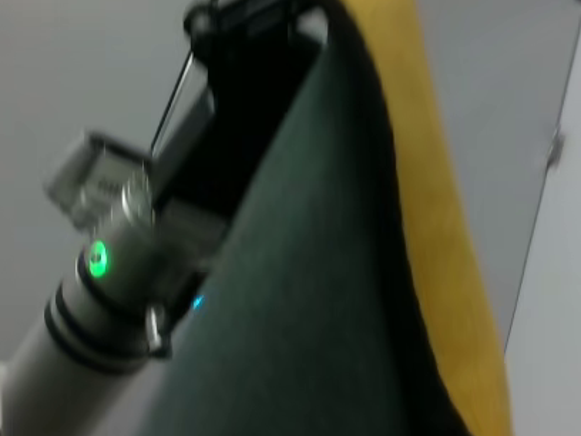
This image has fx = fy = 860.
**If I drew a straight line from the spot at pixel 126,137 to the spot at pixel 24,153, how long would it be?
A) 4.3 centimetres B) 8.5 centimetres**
B)

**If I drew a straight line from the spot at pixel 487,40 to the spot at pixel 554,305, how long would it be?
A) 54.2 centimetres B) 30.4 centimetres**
B)

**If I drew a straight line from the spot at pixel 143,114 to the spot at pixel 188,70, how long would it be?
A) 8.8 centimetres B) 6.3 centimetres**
B)

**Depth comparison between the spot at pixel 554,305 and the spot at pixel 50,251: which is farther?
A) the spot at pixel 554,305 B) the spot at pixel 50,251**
A)

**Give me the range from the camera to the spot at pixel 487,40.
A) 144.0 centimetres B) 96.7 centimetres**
B)

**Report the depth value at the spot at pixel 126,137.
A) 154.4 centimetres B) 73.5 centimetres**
B)

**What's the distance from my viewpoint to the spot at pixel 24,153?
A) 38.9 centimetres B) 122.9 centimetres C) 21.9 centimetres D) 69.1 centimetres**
D)

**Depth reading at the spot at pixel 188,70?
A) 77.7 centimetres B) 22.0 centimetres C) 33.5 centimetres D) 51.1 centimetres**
A)

